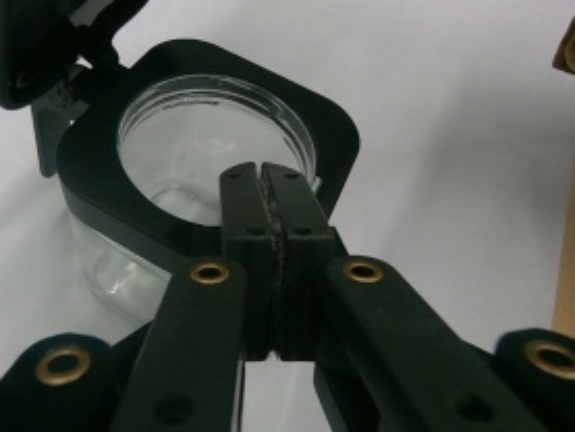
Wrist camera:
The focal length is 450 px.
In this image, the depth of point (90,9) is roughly 0.119 meters.
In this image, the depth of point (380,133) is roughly 0.272 meters.
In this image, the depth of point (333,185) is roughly 0.126 meters.
